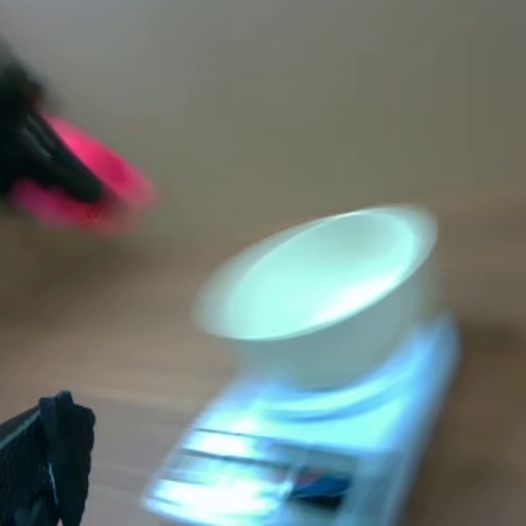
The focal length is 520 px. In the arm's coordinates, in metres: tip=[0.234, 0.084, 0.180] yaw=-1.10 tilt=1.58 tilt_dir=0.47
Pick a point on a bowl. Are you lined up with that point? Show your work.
Bowl: pixel (327, 292)
Going straight down, the gripper lands: below the image
Error right in the image ≈ -0.052 m
Error up in the image ≈ 0.314 m
Image right, in the arm's axes = (cos(yaw), sin(yaw)) = (cos(-1.10), sin(-1.10)) = (0.454, -0.891)
Image up, in the arm's axes = (-sin(yaw), cos(yaw)) = (0.891, 0.454)
Move = error right × image right + error up × image up = -0.052 × (0.454, -0.891) + 0.314 × (0.891, 0.454) = (0.256, 0.189) m
Goal = tip + move = (0.234, 0.084) + (0.256, 0.189) = (0.490, 0.273) m
Length of the move = √(0.256² + 0.189²) = 0.318 m
Lined up (within 0.02 m)? 0.318 ≥ 0.02, so no
